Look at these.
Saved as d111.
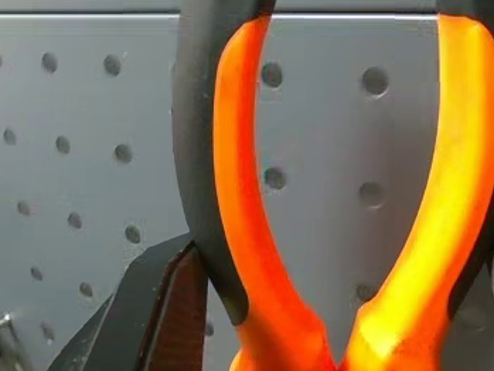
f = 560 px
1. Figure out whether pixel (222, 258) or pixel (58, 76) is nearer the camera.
Pretty sure it's pixel (222, 258).
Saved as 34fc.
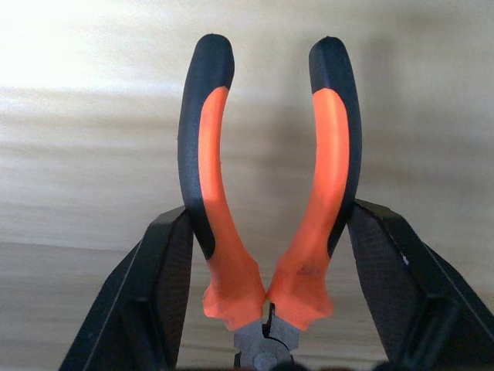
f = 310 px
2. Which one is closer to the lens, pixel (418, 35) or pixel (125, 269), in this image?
The closer one is pixel (125, 269).
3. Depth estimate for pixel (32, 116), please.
Close to 6.0 inches.
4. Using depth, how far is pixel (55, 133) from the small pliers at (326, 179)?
About 5.5 inches, straight-line.
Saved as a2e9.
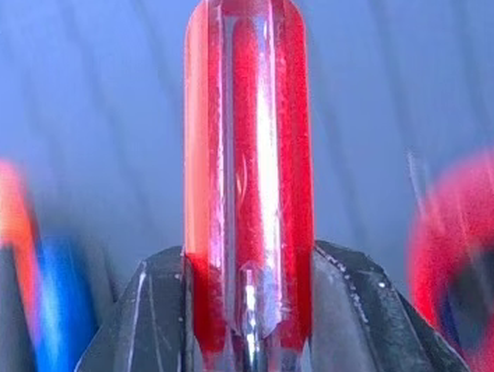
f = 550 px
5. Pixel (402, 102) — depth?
Roughly 7.6 inches.
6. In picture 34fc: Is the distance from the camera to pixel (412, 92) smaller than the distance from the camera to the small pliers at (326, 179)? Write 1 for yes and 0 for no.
0
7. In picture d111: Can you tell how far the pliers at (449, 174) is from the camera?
3.2 inches or so.
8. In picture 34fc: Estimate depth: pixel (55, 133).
It's about 6.0 inches away.
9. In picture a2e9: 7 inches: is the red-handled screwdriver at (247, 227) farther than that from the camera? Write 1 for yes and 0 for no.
0
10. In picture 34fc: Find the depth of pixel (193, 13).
The camera is 5.7 inches from pixel (193, 13).
